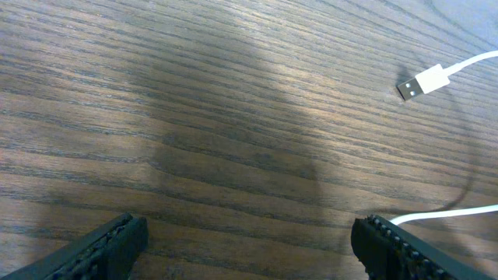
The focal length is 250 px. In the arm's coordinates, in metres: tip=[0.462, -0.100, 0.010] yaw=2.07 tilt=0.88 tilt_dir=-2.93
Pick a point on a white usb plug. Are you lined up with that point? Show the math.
White usb plug: pixel (424, 80)
Spot straight below the gripper: (234, 231)
Offset right in the image ≈ 0.122 m
Offset up in the image ≈ 0.095 m
Image right, in the arm's axes = (cos(yaw), sin(yaw)) = (cos(2.07), sin(2.07)) = (-0.479, 0.878)
Image up, in the arm's axes = (-sin(yaw), cos(yaw)) = (-0.878, -0.479)
Move = offset right × image right + offset up × image up = 0.122 × (-0.479, 0.878) + 0.095 × (-0.878, -0.479) = (-0.142, 0.062) m
Target = tip + move = (0.462, -0.100) + (-0.142, 0.062) = (0.320, -0.038) m
Distance to move = √((-0.142)² + 0.062²) = 0.155 m
Lined up (within 0.02 m)? 0.155 ≥ 0.02, so no
